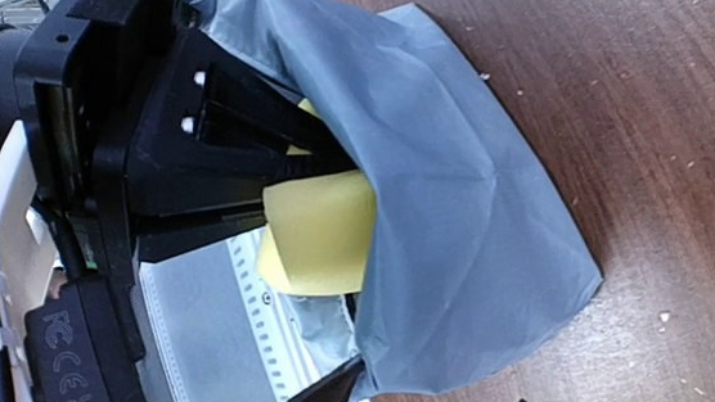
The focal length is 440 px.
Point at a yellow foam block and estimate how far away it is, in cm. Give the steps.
Pixel: (314, 248)
Edges: (311, 294), (322, 177)
Size in the image = √((322 - 311)² + (294 - 177)²) = 118 px
True size ≈ 3.4 cm
Distance = focal length × true size / size in the image = 440 × 3.4 / 118 = 12.7 cm
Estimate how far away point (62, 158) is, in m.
0.090
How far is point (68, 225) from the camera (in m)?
0.097
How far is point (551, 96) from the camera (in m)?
0.158
